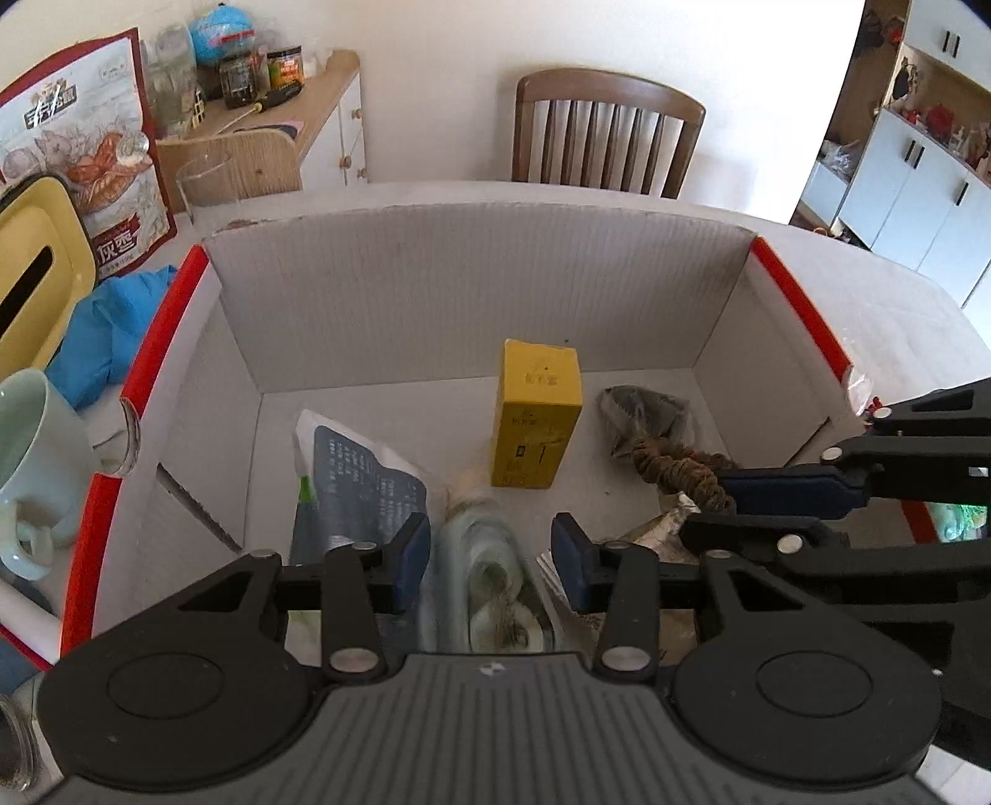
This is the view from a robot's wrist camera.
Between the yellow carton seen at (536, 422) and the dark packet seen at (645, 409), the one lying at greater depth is the dark packet.
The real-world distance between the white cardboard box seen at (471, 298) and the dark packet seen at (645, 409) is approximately 10.1 centimeters.
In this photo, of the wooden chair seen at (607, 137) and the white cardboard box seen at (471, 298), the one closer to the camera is the white cardboard box.
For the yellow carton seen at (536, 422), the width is 3.3 centimeters.
